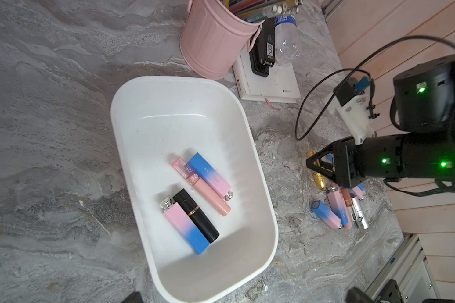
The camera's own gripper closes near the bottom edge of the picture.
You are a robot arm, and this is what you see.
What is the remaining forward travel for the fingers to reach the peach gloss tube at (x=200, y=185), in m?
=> 0.192 m.
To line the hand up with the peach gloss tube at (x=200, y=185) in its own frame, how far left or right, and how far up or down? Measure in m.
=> Left: 0.062 m, down: 0.047 m.
